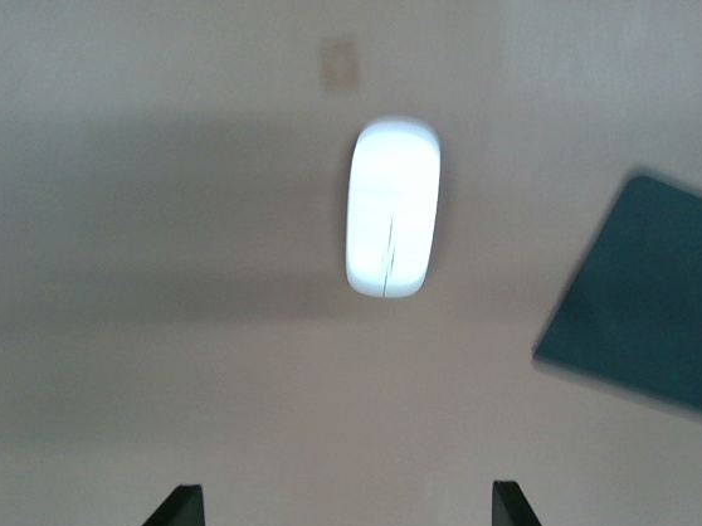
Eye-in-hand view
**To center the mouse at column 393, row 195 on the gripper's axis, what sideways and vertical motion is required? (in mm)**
right by 18 millimetres, then up by 121 millimetres

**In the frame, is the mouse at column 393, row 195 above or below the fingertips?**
above

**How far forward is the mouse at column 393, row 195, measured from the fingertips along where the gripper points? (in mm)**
167 millimetres

